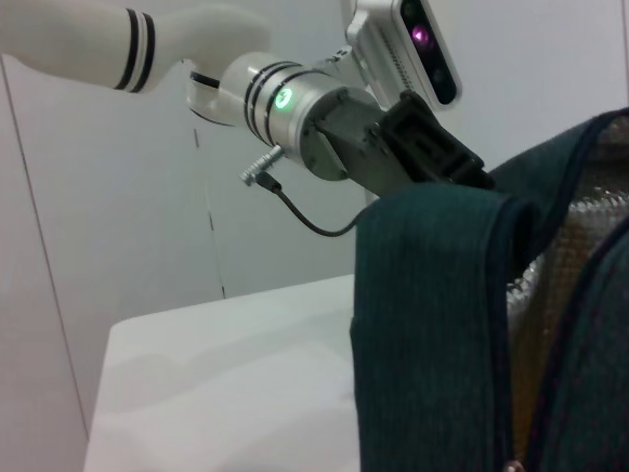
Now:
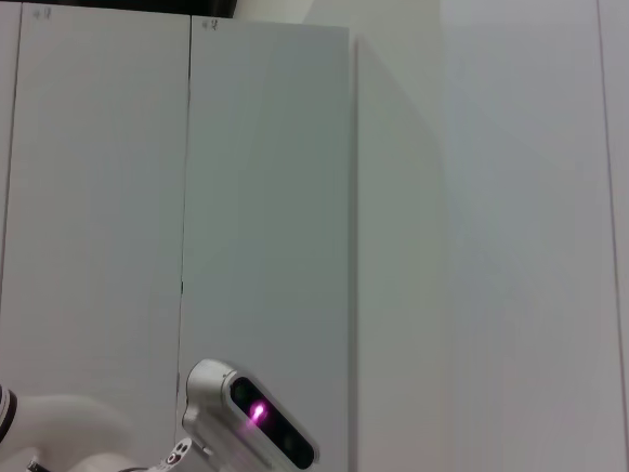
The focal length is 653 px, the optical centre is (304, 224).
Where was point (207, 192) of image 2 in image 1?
out of view
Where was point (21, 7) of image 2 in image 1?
out of view
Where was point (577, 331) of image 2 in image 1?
out of view
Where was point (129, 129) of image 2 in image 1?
out of view
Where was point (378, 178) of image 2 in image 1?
out of view
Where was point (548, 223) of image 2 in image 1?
out of view
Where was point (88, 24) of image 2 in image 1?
out of view
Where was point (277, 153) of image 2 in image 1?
out of view
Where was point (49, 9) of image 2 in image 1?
out of view
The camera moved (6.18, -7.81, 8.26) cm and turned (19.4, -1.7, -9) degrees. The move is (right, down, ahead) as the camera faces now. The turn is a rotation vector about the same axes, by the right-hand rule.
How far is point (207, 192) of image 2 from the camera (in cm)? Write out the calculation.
Match in image 1: out of view, so can't triangulate
Depth by eye ≈ 141.1 cm
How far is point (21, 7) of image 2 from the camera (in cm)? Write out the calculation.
Match in image 1: out of view, so can't triangulate
Depth by eye ≈ 140.2 cm
